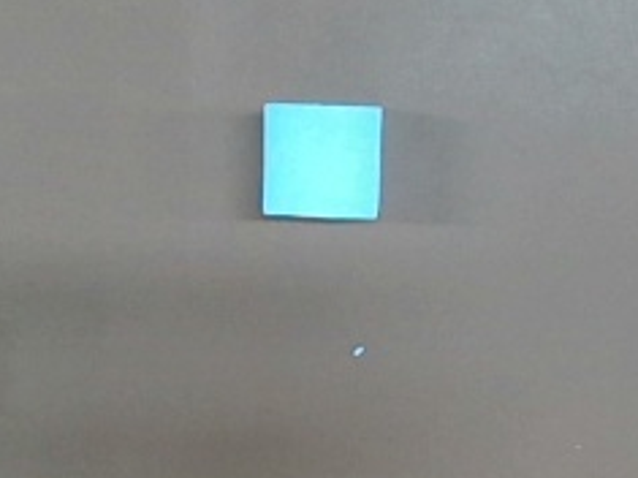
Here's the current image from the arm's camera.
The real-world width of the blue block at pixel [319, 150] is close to 61 mm.
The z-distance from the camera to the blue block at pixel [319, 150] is 550 mm.
